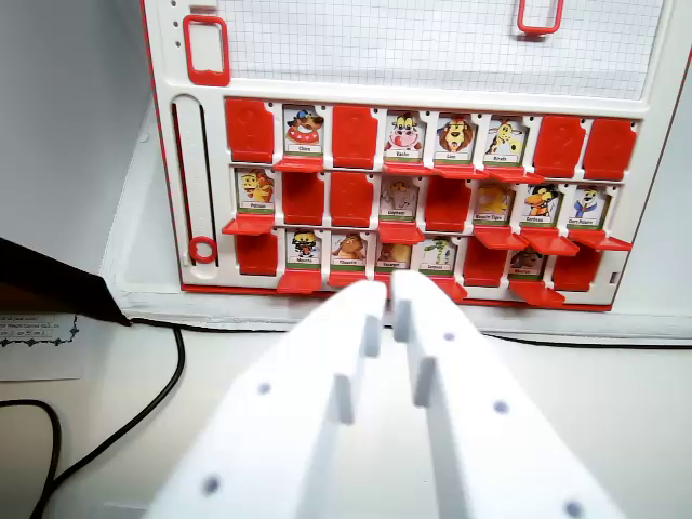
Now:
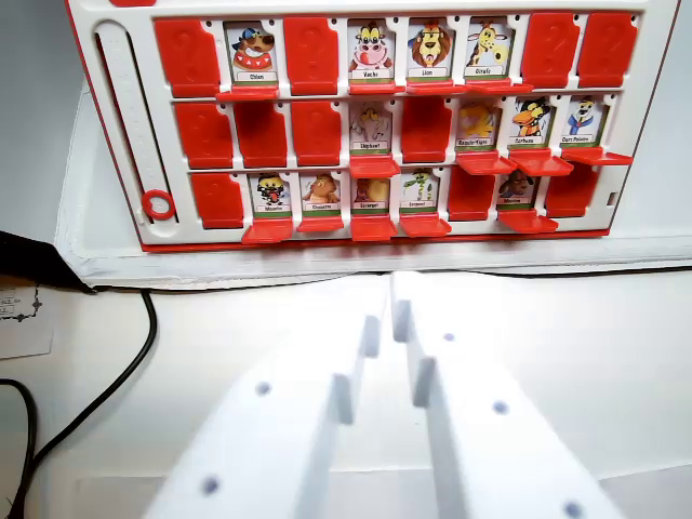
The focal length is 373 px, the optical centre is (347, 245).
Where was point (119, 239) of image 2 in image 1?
[160, 276]
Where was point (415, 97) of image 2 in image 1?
[440, 176]
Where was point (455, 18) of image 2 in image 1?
[478, 116]
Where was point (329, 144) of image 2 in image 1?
[361, 209]
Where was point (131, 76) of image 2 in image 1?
[198, 140]
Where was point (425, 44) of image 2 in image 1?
[451, 133]
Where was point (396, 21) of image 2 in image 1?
[428, 114]
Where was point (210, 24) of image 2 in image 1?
[271, 105]
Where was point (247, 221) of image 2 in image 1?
[279, 270]
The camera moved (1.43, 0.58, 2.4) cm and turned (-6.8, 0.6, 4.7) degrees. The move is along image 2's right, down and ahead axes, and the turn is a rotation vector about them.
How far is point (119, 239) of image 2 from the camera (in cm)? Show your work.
Same point in image 1: (160, 276)
Lens distortion: small
With the camera's turn undone = (160, 276) rotated by (6.8, -0.6, -4.7) degrees = (157, 247)
Parallax in x = 157 - 119 = 38 px
Pixels from centre = 157 - 347 = -190 px
Depth = (focal length * move right - pixels from centre * move ahead) / parallax = (373 * 1.43 - (-190) * 2.4) / 38 = (533.39 - (-456)) / 38 = 989.39 / 38 = 26.0 cm
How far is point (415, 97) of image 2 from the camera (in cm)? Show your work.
Same point in image 1: (440, 176)
Lens distortion: small
With the camera's turn undone = (440, 176) rotated by (6.8, -0.6, -4.7) degrees = (431, 122)
Parallax in y = 122 - 97 = 25 px
Pixels from centre = 122 - 245 = -123 px
Depth = (focal length * move down - pixels from centre * move ahead) / parallax = (373 * 0.58 - (-123) * 2.4) / 25 = (216.34 - (-295.2)) / 25 = 511.54 / 25 = 20.5 cm
